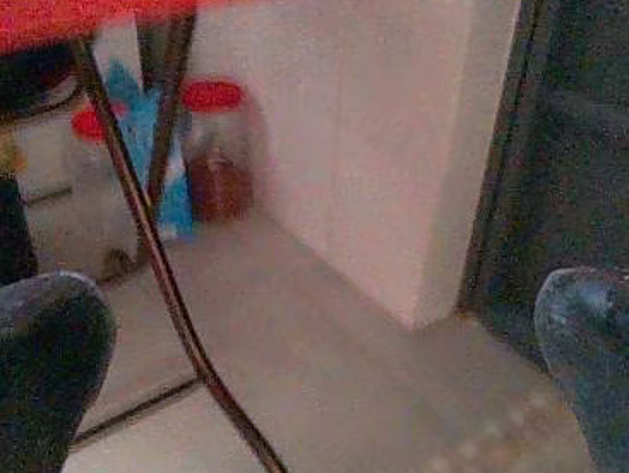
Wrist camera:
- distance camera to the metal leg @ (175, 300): 0.79 m
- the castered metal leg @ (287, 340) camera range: not in this picture
